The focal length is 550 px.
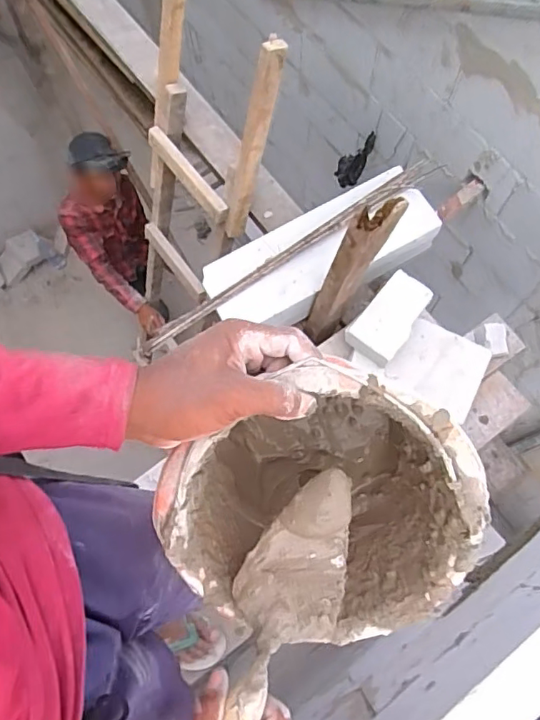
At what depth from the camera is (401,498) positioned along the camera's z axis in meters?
0.523

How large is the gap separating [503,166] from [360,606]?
141.4cm

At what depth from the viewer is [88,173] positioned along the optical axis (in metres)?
2.199

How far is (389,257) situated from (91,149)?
135.6 cm

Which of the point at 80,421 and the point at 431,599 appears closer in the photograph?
the point at 80,421

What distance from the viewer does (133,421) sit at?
378 mm

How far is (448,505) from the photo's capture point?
0.439 metres

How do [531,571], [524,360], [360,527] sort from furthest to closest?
[524,360], [531,571], [360,527]

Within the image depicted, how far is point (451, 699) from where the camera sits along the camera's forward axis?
78.8cm

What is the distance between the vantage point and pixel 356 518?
556mm

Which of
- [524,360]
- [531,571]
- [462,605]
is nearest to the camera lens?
[531,571]

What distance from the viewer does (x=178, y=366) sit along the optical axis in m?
0.365

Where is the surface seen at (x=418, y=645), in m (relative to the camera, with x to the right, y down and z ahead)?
(0.286, 0.548, 1.075)

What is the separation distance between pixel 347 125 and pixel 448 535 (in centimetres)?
189.6

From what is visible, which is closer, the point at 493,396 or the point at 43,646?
the point at 43,646

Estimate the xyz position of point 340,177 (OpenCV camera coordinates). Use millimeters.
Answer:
(273, -710, 2142)

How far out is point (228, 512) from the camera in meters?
0.519

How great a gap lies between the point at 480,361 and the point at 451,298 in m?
0.945

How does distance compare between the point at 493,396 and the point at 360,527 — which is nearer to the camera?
the point at 360,527

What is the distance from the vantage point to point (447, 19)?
135.3 cm

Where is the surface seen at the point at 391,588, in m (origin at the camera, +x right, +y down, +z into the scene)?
(0.105, 0.198, 0.483)

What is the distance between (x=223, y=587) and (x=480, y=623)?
0.656 meters

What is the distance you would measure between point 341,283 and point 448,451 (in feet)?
2.702
